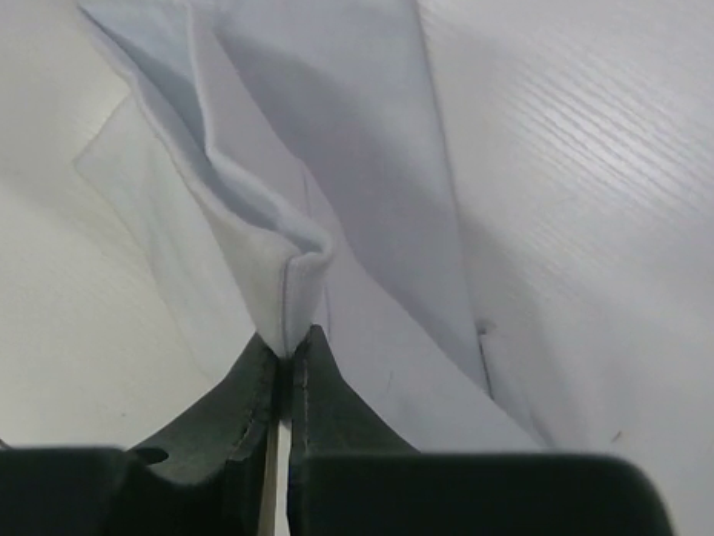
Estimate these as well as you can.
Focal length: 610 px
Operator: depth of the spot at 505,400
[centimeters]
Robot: About 29.6 cm
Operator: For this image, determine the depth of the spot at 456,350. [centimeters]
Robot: About 28.9 cm
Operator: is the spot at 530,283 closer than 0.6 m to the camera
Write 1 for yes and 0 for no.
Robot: 1
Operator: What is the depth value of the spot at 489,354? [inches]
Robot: About 11.6 in
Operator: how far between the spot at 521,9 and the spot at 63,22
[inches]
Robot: About 8.8 in
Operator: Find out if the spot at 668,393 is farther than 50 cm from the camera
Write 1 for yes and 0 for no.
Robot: 0
